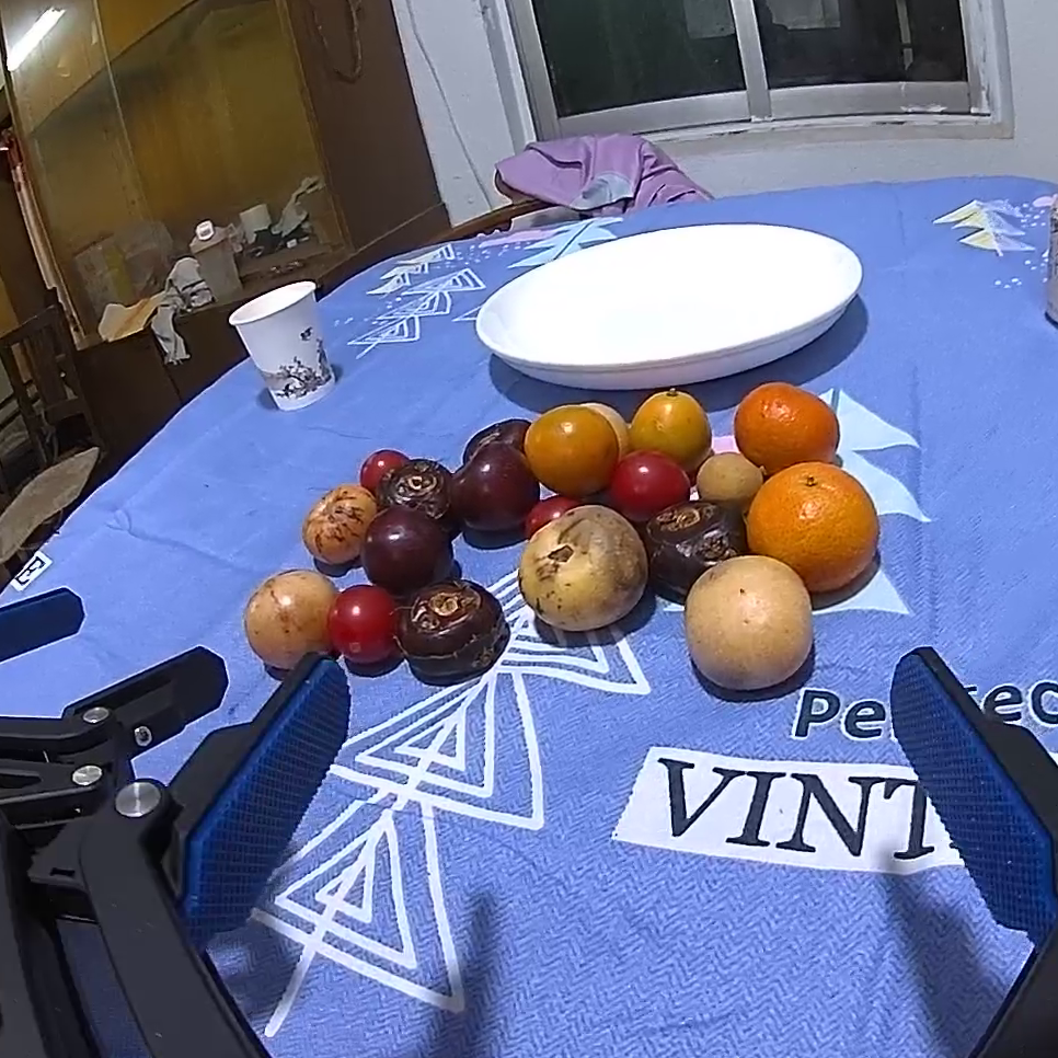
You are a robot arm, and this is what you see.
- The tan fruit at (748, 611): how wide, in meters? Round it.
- 0.04 m
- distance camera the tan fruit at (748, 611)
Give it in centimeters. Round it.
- 20 cm
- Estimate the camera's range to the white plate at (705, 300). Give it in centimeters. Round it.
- 47 cm
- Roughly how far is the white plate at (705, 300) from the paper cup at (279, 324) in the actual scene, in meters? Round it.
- 0.31 m
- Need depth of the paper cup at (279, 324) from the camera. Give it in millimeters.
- 441 mm
